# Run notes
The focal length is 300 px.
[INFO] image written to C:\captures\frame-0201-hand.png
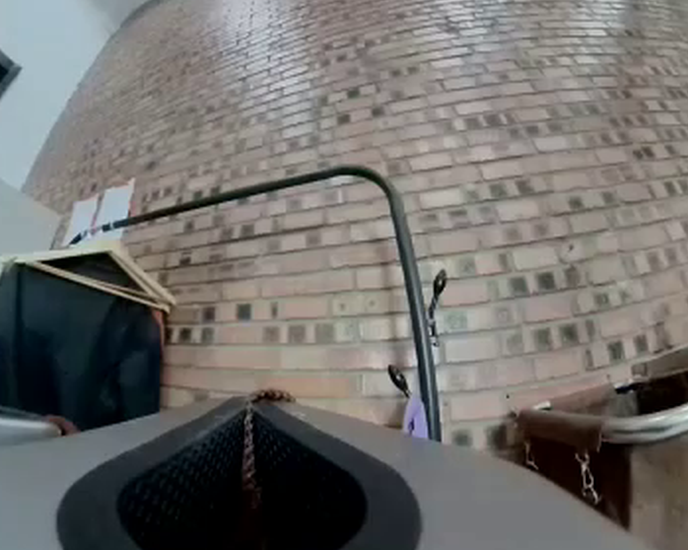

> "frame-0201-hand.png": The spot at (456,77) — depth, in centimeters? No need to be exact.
Depth: 90 centimeters.
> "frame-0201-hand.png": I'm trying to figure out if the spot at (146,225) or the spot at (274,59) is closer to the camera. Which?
The spot at (146,225) sits closer.
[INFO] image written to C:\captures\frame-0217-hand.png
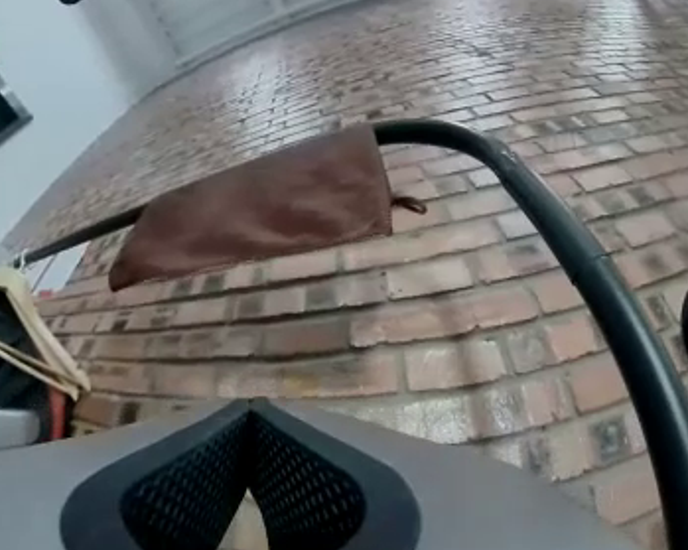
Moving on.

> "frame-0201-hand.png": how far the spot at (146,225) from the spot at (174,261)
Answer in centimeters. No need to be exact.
Around 24 centimeters, point to point.
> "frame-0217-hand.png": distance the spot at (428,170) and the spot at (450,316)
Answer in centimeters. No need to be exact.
Somewhere around 31 centimeters.
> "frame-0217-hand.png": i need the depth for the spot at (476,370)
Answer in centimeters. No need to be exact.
Depth: 34 centimeters.
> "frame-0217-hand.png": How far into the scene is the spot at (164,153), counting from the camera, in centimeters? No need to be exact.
Approximately 103 centimeters.
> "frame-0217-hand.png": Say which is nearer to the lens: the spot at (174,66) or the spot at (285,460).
Going with the spot at (285,460).
